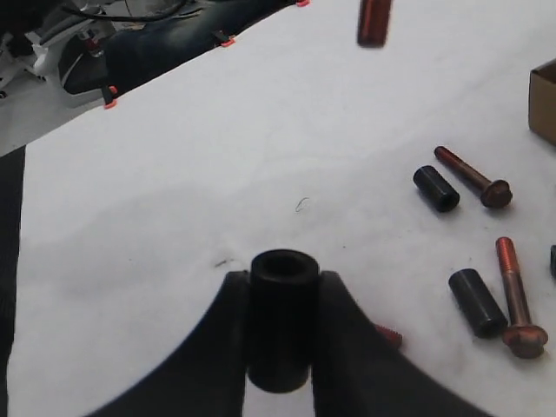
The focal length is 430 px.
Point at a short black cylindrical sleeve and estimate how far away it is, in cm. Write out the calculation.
Location: (281, 338)
Endpoints: (274, 393), (287, 249)
Apparent size = sqrt((287 - 274)^2 + (393 - 249)^2) = 145 px
True size ≈ 3.5 cm
Depth = focal length * true size / apparent size = 430 * 3.5 / 145 = 10.4 cm
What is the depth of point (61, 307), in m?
0.345
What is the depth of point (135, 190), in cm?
43.2
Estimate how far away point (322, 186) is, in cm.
35.5
